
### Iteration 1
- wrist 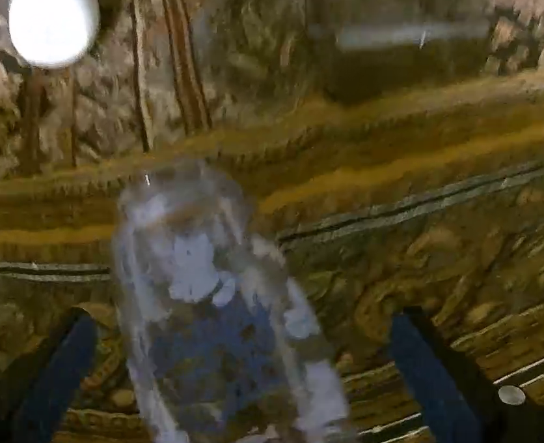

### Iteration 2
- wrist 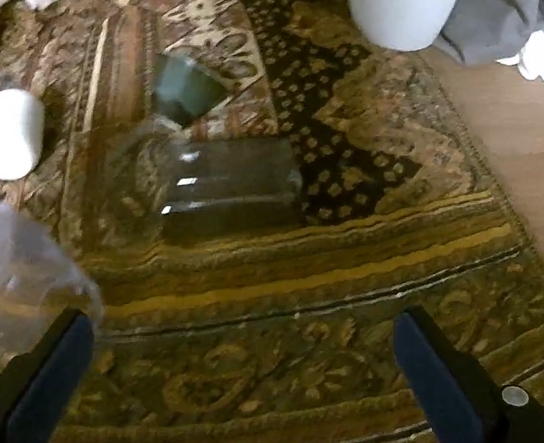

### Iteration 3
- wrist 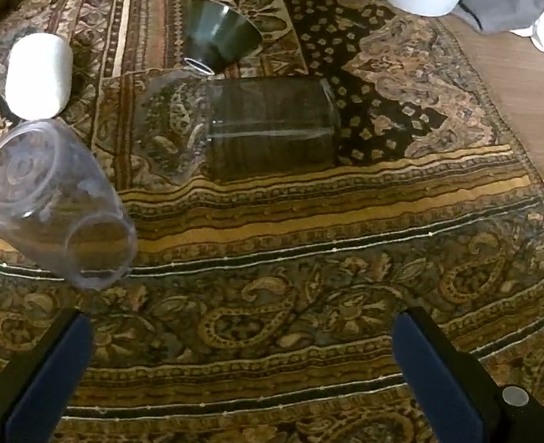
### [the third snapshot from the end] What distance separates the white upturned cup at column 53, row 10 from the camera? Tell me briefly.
The camera is 20.9 cm from the white upturned cup at column 53, row 10.

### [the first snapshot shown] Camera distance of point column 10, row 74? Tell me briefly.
Depth: 25.6 cm.

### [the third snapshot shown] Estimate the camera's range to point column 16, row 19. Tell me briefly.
I'd say 42.7 cm.

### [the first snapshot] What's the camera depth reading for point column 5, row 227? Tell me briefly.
That's 20.8 cm.

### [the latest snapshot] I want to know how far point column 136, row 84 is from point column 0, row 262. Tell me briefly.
I'd say 20.8 cm.

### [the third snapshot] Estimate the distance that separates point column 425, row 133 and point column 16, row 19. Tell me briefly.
Just about 54.2 cm.

